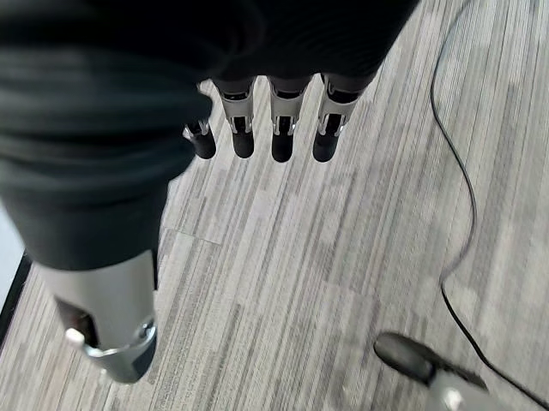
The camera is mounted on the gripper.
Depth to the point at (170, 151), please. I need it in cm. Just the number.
6.5
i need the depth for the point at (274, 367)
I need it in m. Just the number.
0.687
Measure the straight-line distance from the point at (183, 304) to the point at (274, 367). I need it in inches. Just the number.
13.0
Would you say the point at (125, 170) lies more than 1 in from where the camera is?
yes
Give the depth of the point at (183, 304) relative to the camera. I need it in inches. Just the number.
32.8
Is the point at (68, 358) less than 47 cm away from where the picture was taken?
no
